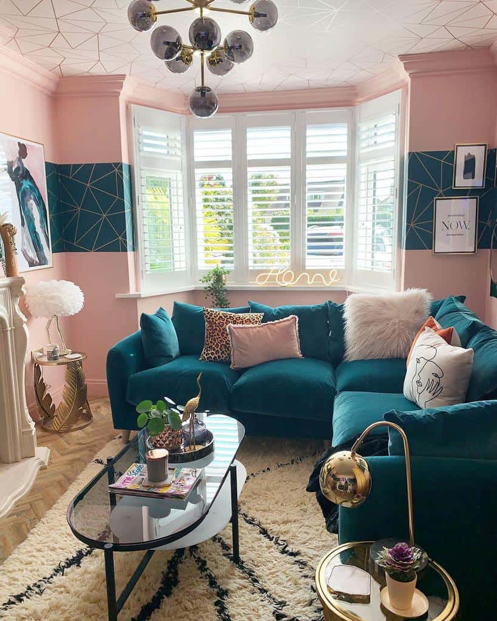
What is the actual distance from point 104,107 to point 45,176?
0.76 metres

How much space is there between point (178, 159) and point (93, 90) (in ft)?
3.00

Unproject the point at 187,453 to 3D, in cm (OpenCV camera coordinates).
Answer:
(-27, 63, 222)

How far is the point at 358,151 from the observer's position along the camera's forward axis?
14.7 feet

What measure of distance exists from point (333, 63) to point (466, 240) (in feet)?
5.58

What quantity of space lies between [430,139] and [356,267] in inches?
49.2

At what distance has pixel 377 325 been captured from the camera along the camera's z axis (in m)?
3.43

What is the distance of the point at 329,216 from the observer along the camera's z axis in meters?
4.60

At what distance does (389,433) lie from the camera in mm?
1721

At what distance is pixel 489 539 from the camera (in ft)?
5.11

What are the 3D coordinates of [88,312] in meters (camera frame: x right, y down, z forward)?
(-1.43, 0.02, 4.46)

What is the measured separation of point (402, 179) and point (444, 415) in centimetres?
288

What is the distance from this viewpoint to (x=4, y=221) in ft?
10.3

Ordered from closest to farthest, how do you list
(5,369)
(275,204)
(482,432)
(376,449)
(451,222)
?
(482,432) < (376,449) < (5,369) < (451,222) < (275,204)

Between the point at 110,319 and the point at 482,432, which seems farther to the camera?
the point at 110,319

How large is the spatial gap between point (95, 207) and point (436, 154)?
2842 millimetres

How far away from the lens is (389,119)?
4180 millimetres

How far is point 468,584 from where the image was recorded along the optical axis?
159cm

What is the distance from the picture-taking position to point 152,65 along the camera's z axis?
3.81m

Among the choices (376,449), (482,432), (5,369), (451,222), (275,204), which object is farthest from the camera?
(275,204)

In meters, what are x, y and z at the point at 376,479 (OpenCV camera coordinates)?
(0.41, 0.54, 1.60)

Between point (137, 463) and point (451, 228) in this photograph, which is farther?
point (451, 228)

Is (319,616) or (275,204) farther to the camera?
(275,204)
